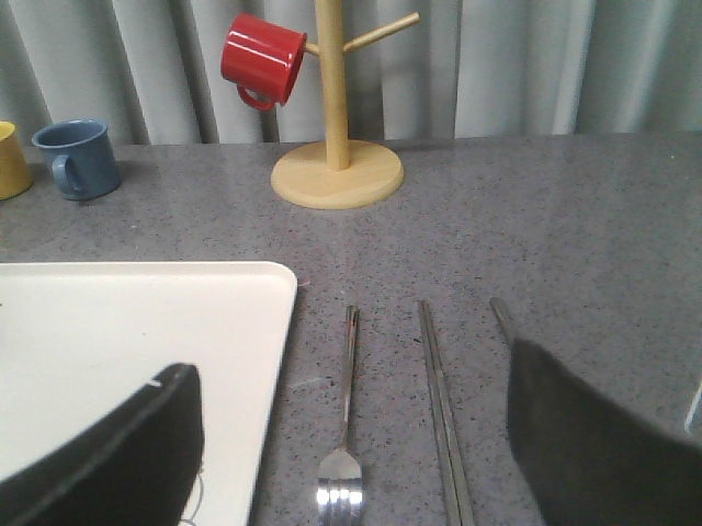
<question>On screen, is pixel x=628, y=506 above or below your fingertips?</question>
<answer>below</answer>
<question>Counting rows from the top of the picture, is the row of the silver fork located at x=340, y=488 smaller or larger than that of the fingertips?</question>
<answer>larger</answer>
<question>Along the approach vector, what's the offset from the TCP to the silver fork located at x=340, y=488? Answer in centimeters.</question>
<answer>13.7 centimeters</answer>
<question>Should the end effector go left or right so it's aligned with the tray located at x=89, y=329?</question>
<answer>left</answer>
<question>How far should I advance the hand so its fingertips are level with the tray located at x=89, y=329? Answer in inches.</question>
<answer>10.6 inches</answer>
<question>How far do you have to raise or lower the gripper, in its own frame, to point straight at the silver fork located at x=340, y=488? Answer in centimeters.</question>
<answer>down 15.8 centimeters</answer>
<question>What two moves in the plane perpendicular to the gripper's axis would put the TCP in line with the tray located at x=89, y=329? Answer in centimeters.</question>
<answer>left 20.3 centimeters; down 13.2 centimeters</answer>
